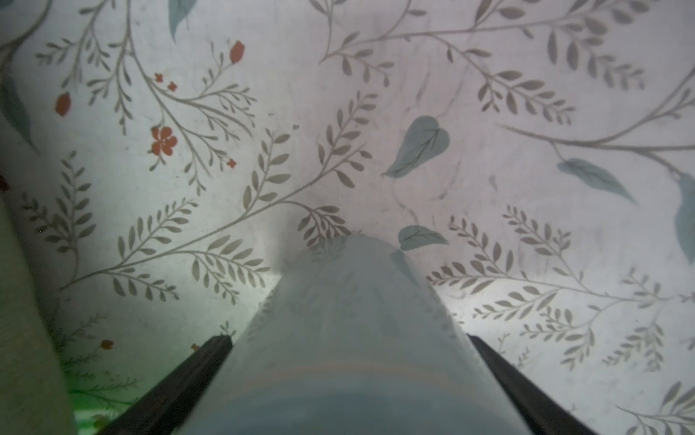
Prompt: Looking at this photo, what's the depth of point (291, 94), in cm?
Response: About 10.9 cm.

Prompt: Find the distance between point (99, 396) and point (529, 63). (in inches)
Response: About 10.5 in.

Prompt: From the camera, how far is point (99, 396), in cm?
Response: About 13.5 cm.

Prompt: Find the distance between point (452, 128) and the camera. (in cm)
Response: About 10.9 cm.

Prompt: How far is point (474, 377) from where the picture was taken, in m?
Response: About 0.082 m.

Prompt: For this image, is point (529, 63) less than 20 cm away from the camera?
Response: Yes.

